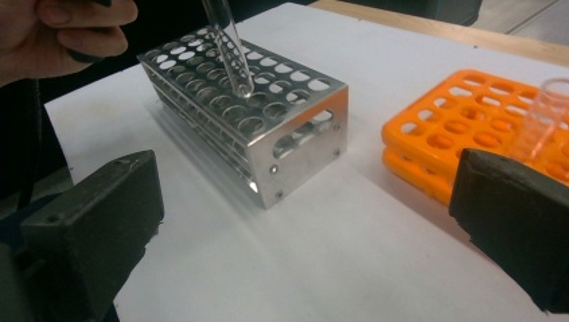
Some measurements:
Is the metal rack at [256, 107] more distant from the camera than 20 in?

no

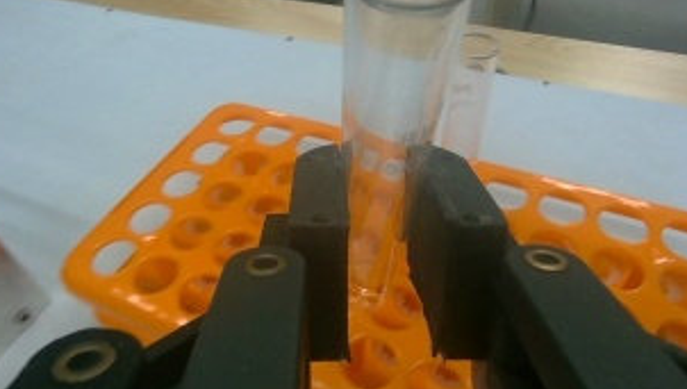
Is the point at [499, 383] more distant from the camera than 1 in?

yes

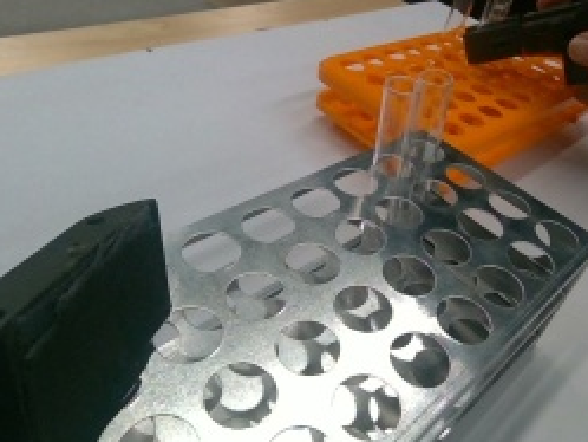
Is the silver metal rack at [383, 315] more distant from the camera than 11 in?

no

